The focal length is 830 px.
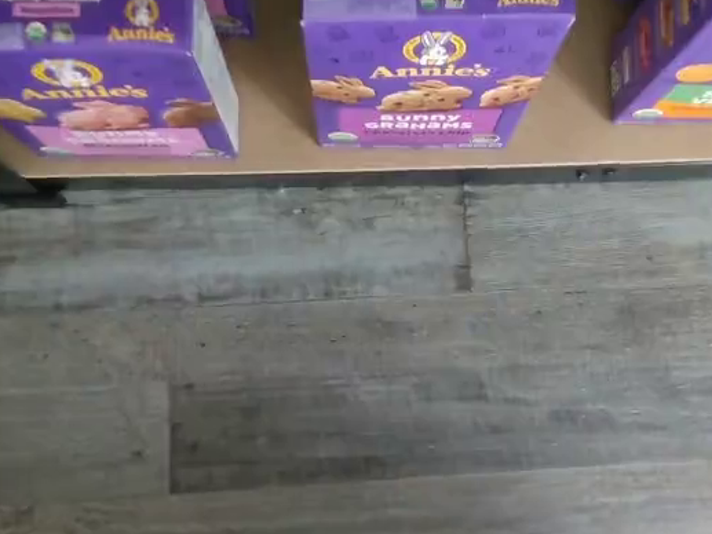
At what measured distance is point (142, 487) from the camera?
2.085ft

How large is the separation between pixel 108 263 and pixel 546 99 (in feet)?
1.192

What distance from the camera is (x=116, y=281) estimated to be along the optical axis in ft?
2.186

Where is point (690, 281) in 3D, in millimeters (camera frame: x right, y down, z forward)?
(271, 12, 665)

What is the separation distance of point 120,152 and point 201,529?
284 millimetres

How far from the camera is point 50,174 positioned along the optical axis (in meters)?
0.610

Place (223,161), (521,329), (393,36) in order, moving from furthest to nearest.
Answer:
1. (521,329)
2. (223,161)
3. (393,36)

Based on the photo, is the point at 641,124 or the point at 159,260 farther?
the point at 159,260

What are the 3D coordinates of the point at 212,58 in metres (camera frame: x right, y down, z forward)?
(-0.083, -0.120, 0.488)

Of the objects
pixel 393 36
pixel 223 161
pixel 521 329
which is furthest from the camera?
pixel 521 329

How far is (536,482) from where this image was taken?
633 millimetres

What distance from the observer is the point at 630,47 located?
0.576 metres

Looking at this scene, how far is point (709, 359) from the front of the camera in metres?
0.653

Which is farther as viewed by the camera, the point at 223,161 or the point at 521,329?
the point at 521,329

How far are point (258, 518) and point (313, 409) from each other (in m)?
0.090

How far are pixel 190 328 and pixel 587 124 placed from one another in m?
0.342

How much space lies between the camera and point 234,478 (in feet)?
2.086

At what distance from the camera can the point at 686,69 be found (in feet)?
1.679

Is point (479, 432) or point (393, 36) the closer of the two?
point (393, 36)

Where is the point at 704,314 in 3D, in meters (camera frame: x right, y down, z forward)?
(0.280, 0.038, 0.660)

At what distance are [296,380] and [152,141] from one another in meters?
0.215

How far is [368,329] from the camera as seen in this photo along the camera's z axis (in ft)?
2.155

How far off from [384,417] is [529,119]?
0.253 m
